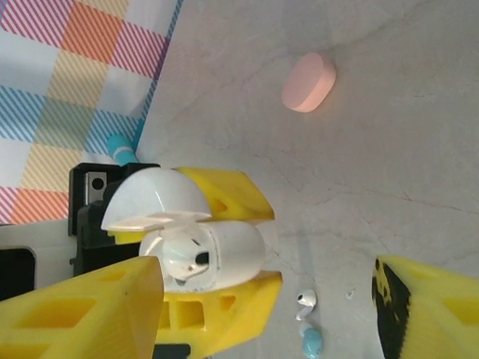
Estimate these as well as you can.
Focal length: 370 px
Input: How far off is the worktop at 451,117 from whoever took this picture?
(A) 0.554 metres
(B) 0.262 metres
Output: (B)
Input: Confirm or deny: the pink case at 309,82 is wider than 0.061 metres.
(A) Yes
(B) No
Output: (B)
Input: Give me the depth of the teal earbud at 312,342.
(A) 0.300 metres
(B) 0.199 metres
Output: (A)
